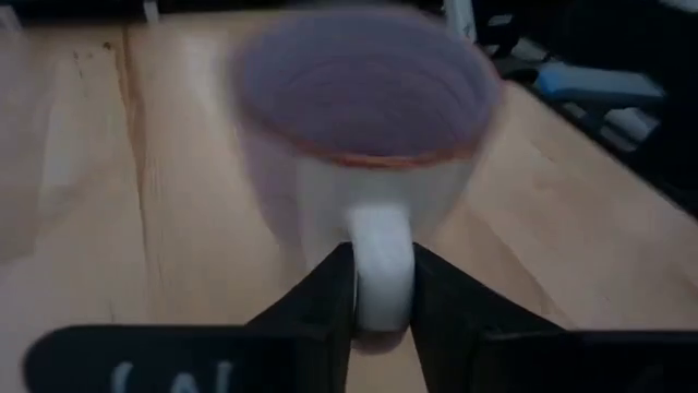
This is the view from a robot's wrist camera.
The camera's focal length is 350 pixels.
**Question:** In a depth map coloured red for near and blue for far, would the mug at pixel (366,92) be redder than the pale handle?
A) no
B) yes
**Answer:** A

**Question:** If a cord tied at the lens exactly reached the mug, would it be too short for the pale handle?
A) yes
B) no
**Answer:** B

